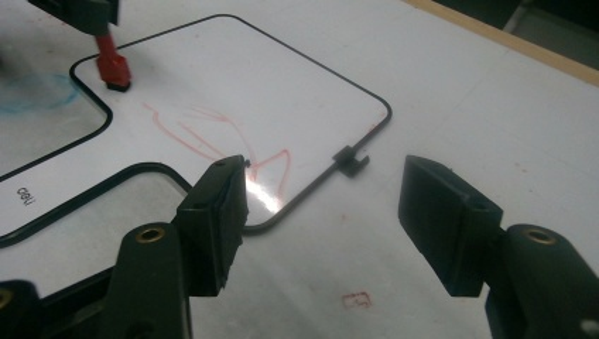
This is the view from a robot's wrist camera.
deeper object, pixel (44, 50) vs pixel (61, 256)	pixel (44, 50)
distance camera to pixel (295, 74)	0.258 m
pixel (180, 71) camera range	0.242 m
